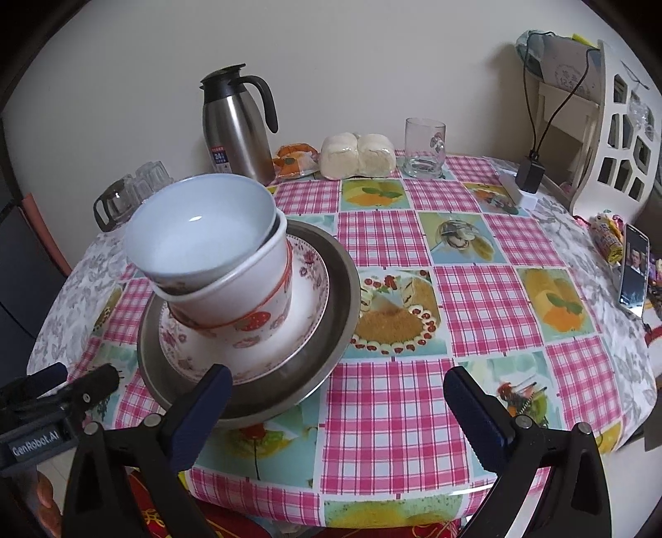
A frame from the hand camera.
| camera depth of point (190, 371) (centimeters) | 18.4 |
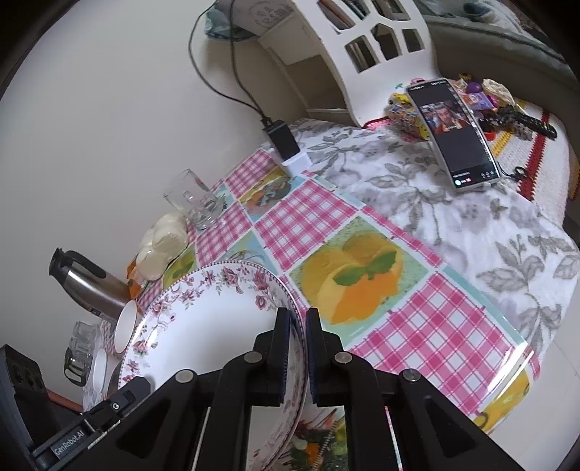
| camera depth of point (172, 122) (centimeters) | 44.1 |
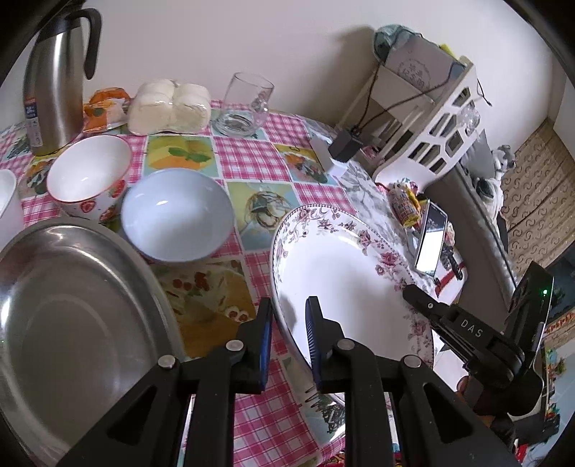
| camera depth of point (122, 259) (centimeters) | 13.5 |
